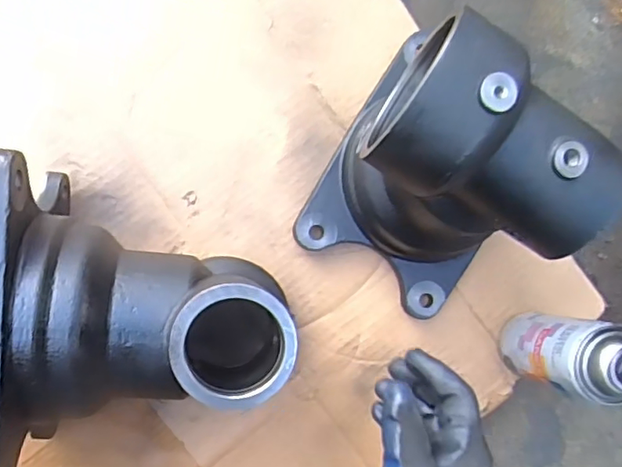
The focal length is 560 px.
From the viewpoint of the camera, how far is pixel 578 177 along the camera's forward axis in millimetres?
330

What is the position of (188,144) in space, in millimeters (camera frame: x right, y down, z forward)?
(-105, -73, 484)

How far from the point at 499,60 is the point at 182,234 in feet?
0.927

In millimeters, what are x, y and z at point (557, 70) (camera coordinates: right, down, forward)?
(237, -153, 566)

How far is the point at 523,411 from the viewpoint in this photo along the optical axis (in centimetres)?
53.4

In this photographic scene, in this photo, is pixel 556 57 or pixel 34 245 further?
pixel 556 57

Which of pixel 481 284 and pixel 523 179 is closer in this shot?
pixel 523 179

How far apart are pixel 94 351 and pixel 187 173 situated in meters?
0.191

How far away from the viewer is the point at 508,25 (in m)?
0.558

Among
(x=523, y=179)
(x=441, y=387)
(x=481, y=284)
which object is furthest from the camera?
(x=481, y=284)

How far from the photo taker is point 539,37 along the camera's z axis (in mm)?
564

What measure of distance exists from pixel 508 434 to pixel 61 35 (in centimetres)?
53.9

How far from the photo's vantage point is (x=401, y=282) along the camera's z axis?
0.497m

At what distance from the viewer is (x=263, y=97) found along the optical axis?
0.497 m

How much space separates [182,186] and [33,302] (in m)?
0.186

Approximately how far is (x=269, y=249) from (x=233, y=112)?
120 millimetres

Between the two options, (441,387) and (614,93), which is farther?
(614,93)

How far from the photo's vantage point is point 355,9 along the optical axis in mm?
512

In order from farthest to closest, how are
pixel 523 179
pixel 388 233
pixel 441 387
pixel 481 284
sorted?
pixel 481 284, pixel 388 233, pixel 441 387, pixel 523 179

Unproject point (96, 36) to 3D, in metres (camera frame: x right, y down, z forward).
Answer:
(-0.178, -0.159, 0.481)

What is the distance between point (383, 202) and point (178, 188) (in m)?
0.173

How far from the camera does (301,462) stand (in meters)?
0.492

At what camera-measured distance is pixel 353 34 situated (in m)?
0.510
